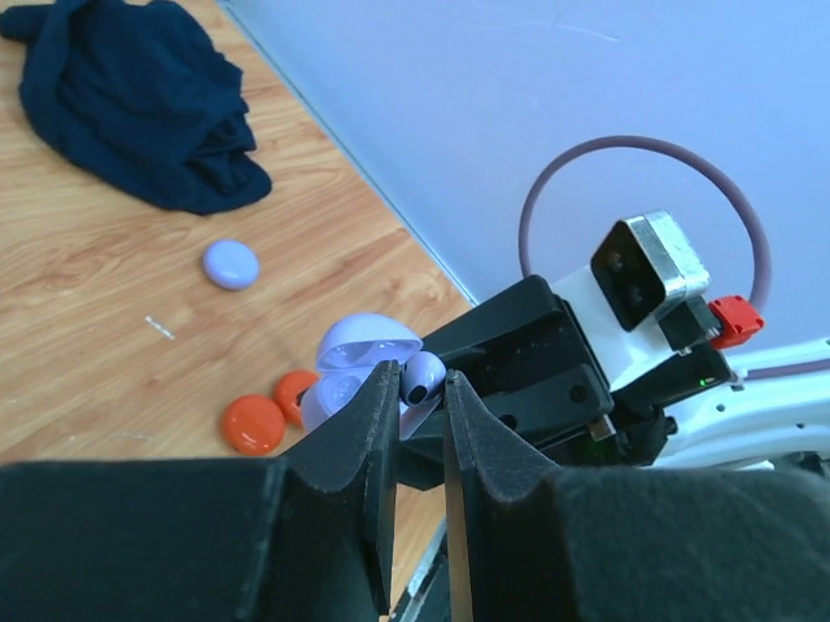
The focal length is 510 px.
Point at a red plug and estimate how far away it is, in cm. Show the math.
Pixel: (735, 314)
Endpoints: (729, 297), (740, 344)
Span in the image = √((740 - 729)² + (344 - 297)²) = 48 px
Physical span ≈ 2.0 cm
Distance = focal length · physical span / span in the image = 510 · 2.0 / 48 = 21.2 cm
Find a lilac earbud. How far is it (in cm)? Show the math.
Pixel: (424, 372)
Endpoints: (423, 351), (423, 401)
Span in the image = 401 - 351 = 50 px
Physical span ≈ 1.3 cm
Distance = focal length · physical span / span in the image = 510 · 1.3 / 50 = 13.3 cm
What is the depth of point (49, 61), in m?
0.385
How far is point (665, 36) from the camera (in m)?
0.565
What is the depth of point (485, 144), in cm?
70.2
